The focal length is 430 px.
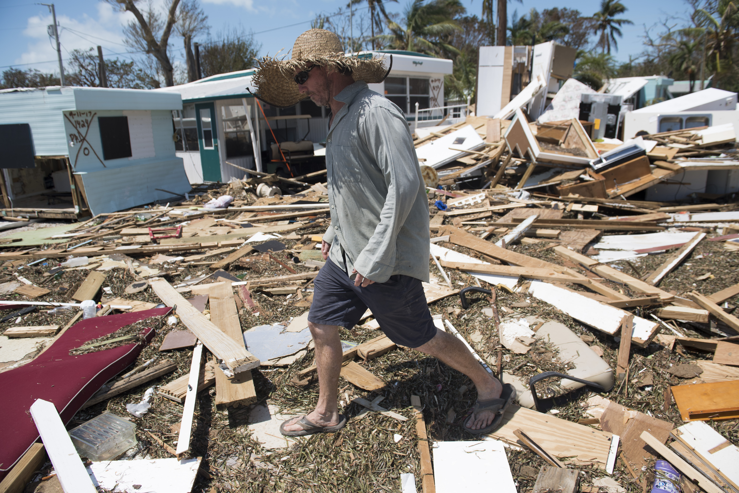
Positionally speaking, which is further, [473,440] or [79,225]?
[79,225]

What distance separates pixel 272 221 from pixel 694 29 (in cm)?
3723

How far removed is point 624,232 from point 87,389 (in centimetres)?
694

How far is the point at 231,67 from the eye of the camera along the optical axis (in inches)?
1208

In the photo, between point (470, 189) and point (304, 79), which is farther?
point (470, 189)

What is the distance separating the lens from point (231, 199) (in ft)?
34.3

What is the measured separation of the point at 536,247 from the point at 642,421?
3542 millimetres

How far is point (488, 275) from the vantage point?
15.0 feet

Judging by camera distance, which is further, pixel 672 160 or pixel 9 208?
pixel 9 208

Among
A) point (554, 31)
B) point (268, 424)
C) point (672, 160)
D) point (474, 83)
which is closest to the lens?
point (268, 424)

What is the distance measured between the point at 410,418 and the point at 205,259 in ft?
13.9

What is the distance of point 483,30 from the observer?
39531mm

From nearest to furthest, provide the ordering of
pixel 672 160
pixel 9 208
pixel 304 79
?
1. pixel 304 79
2. pixel 672 160
3. pixel 9 208

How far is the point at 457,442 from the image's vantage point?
2.42 metres

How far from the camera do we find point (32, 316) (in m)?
4.36

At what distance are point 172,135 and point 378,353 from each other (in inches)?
463

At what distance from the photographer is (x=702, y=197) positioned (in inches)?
341

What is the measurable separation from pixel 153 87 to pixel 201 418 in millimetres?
35970

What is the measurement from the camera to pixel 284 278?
191 inches

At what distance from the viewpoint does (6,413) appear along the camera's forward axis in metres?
2.44

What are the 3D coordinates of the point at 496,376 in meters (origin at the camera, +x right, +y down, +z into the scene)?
(0.88, 0.90, 2.96)

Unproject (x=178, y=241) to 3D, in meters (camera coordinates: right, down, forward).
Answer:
(-3.06, -0.07, 6.89)

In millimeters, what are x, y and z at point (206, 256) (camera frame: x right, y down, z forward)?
(-2280, 142, 6035)
